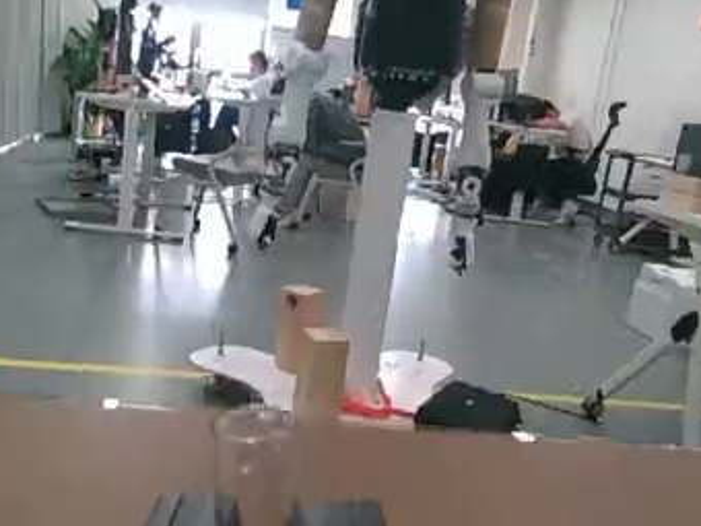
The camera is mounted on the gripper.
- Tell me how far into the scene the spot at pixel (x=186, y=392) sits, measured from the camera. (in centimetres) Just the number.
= 242.4
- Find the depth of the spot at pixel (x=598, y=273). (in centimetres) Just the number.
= 508.5
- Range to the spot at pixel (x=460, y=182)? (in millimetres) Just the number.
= 2189
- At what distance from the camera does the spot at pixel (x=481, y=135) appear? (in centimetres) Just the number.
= 213.7
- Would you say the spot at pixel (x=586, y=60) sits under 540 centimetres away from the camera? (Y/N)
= N
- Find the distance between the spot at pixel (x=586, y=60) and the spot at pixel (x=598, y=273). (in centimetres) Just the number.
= 267.0
